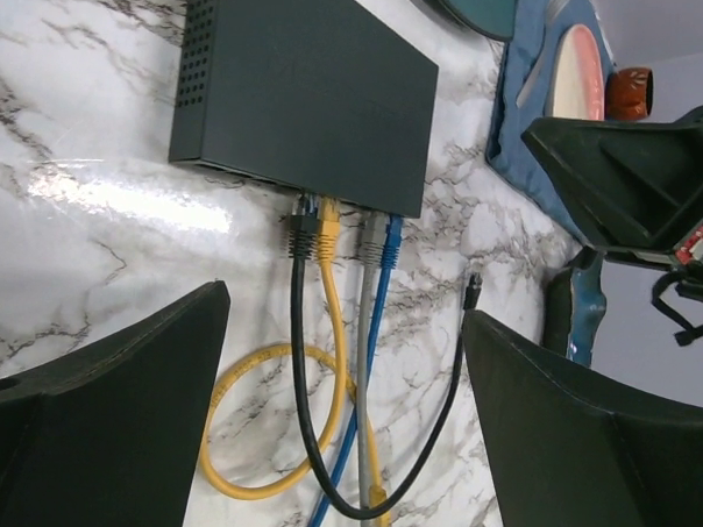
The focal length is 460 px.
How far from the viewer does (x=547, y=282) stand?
0.578 m

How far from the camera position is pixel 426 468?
0.387m

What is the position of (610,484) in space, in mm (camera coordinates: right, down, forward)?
(35, 30, 61)

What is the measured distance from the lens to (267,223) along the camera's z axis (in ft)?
0.763

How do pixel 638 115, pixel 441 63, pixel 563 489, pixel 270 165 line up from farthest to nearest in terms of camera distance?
pixel 638 115 > pixel 441 63 > pixel 270 165 > pixel 563 489

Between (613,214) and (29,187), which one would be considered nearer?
(29,187)

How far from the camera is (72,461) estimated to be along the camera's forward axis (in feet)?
0.241

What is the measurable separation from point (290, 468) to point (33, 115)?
21.3cm

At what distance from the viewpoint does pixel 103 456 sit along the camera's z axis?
0.269ft

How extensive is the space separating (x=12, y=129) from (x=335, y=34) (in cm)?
14.1

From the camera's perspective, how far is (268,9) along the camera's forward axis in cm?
19.0

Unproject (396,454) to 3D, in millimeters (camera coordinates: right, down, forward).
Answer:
(34, 147, 347)

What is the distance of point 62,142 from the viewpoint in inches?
6.34

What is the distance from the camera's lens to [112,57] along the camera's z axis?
17.0cm

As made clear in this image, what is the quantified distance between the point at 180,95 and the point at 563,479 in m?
0.185

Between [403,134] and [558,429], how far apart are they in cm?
21.9

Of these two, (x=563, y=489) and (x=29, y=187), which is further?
(x=29, y=187)

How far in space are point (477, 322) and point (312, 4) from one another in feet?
0.540

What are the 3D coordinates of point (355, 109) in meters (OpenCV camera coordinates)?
(0.002, -0.079, 0.236)

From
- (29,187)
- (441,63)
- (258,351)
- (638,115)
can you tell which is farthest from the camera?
(638,115)

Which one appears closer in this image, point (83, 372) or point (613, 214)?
point (83, 372)

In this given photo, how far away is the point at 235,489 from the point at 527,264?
1.343 feet

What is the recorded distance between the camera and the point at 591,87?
1.913ft
